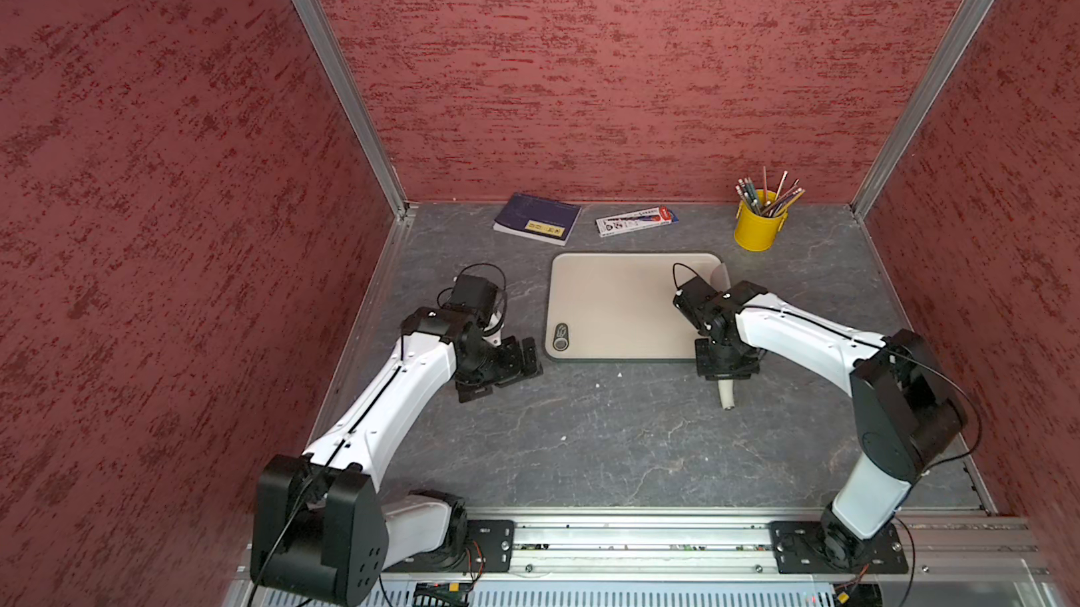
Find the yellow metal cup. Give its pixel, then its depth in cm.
(750, 231), 112.1 cm
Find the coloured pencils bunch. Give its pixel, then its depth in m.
(766, 199), 1.115 m
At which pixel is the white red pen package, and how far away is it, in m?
(607, 225), 1.174 m
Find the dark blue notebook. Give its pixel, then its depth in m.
(540, 219), 1.185 m
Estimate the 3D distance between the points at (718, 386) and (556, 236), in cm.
50.8
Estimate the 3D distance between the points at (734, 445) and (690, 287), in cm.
32.2
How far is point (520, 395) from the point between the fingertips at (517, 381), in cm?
10.2
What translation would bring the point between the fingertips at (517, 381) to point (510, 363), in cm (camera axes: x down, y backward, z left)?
-5.3, 8.8, -0.7
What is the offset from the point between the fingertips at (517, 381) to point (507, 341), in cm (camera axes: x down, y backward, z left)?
-8.3, 7.1, 0.1
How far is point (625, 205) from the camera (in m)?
1.233
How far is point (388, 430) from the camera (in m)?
0.466
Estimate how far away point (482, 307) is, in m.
0.691
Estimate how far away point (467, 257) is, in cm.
112.7
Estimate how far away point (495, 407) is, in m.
0.900
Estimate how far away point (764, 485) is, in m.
0.819
